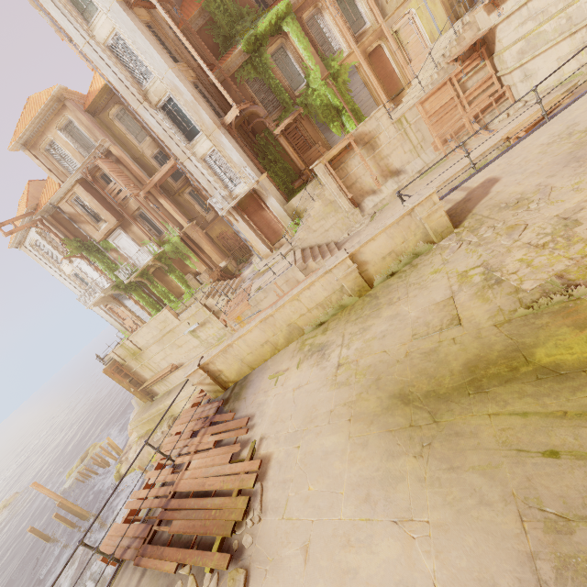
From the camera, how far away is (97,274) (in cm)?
2684

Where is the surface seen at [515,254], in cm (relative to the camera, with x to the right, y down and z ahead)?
(388, -68, 512)

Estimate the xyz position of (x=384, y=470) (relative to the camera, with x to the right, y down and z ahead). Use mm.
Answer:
(1202, 2326, 3867)

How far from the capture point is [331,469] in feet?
14.5

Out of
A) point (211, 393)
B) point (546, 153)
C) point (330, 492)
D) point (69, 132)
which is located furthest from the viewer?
point (69, 132)

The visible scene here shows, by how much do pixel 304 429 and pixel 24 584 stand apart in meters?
38.4

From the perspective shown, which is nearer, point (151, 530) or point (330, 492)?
point (330, 492)

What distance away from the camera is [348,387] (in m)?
5.47

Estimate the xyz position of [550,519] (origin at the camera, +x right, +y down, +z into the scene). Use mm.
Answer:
(2256, 1983, 2574)

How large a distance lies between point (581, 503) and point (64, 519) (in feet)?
117

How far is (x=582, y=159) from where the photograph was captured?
5.84m

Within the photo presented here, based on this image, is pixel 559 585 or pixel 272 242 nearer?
pixel 559 585

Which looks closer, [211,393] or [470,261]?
[470,261]

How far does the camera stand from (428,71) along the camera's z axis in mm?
16844

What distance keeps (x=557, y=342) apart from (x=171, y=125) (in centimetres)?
2176

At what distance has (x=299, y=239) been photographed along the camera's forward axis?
62.0 ft

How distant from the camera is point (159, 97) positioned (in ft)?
59.0

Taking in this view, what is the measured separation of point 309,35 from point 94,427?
62576 mm

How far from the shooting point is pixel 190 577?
15.1 ft

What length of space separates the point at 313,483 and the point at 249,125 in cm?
2214

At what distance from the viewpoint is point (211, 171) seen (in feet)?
65.1

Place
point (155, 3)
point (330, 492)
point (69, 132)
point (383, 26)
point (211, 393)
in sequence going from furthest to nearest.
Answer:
1. point (69, 132)
2. point (383, 26)
3. point (155, 3)
4. point (211, 393)
5. point (330, 492)

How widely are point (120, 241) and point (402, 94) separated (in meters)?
25.0
